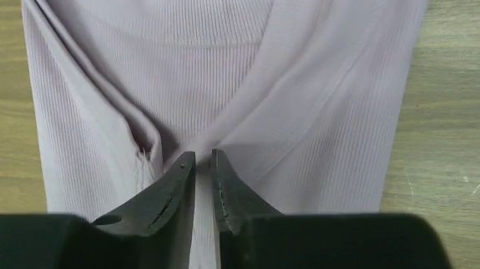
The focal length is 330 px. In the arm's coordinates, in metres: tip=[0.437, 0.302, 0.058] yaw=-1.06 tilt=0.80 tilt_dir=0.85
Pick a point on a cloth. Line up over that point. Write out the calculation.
Cloth: at (255, 37)
Going straight down, the gripper lands at: (219, 148)
Offset right in the picture ~ 0.019 m
Offset up in the picture ~ 0.055 m
Picture right, in the arm's axes = (cos(yaw), sin(yaw)) = (cos(-1.06), sin(-1.06)) = (0.489, -0.872)
Picture up, in the arm's axes = (-sin(yaw), cos(yaw)) = (0.872, 0.489)
Move = offset right * picture right + offset up * picture up = 0.019 * (0.489, -0.872) + 0.055 * (0.872, 0.489) = (0.057, 0.010) m
Goal = tip + move = (0.437, 0.302) + (0.057, 0.010) = (0.494, 0.312) m
Distance to move = sqrt(0.057**2 + 0.010**2) = 0.058 m
Lined up already (within 0.02 m)? 0.058 >= 0.02, so no
